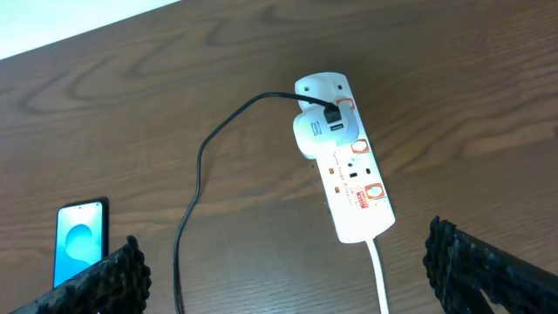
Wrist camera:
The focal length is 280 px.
1. What's the approach distance from the fingertips to the white adapter near (x=334, y=143)? Tell me briefly.
It's 20.8 centimetres.
2. Which way is the white adapter near (x=334, y=143), left or right of the gripper jaws? Tell me briefly.
Hmm, right.
3. how much left or right till im lined up with the phone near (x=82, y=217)
Tell me briefly.
Just about 26.7 centimetres left.
4. Report the distance the phone lies ahead of the fingertips along the gripper's heading. Tell me briefly.
The phone is 24.0 centimetres ahead.
